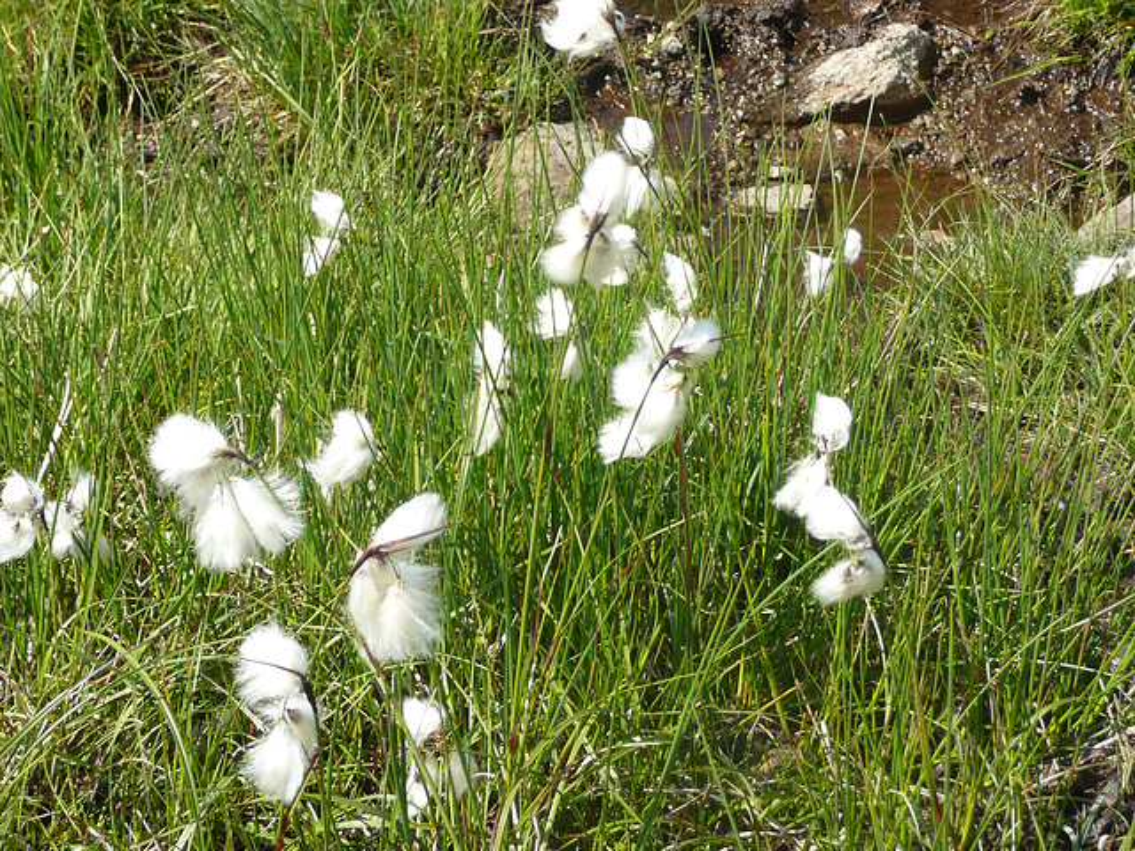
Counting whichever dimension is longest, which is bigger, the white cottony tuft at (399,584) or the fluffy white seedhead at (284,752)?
The white cottony tuft
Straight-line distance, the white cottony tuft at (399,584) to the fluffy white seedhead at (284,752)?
3.4 inches
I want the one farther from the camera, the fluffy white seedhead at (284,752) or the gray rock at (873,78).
The gray rock
